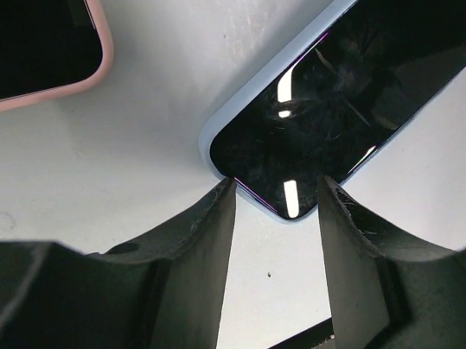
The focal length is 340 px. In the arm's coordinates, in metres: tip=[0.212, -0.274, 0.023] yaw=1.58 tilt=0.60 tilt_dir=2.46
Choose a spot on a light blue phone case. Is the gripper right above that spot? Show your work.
Light blue phone case: at (259, 81)
Where the gripper would land: (265, 171)
Error right in the image ≈ -0.002 m
Error up in the image ≈ 0.043 m
Image right, in the arm's axes = (cos(yaw), sin(yaw)) = (cos(1.58), sin(1.58)) = (-0.009, 1.000)
Image up, in the arm's axes = (-sin(yaw), cos(yaw)) = (-1.000, -0.009)
Move = error right · image right + error up · image up = -0.002 · (-0.009, 1.000) + 0.043 · (-1.000, -0.009) = (-0.043, -0.002) m
Goal = tip + move = (0.212, -0.274) + (-0.043, -0.002) = (0.169, -0.276) m
Distance to move = √((-0.043)² + (-0.002)²) = 0.043 m
Lined up (within 0.02 m)? 0.043 ≥ 0.02, so no
